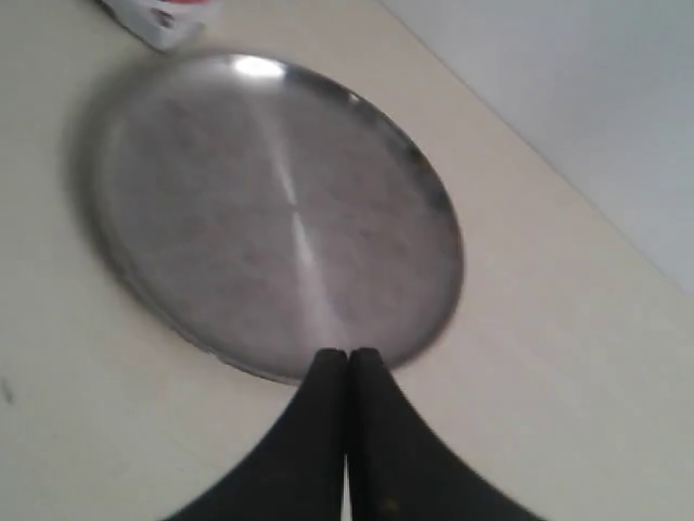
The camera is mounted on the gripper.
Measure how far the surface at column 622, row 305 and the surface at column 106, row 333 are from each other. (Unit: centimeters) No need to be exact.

42 cm

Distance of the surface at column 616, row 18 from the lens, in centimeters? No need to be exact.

45 cm

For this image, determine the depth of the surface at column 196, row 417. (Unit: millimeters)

285 mm

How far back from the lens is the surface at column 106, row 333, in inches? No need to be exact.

11 in

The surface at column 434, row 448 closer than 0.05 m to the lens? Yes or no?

No

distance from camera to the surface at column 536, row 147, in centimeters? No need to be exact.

55 cm

